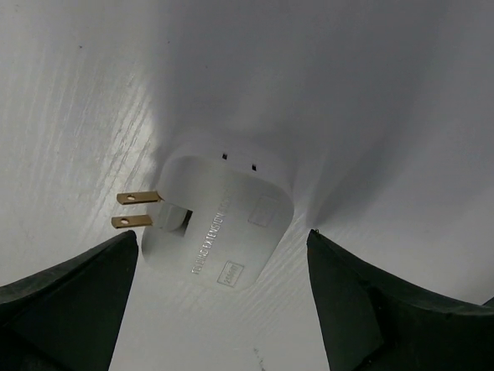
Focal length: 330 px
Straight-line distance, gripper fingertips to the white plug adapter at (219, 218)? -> approximately 0.019 meters
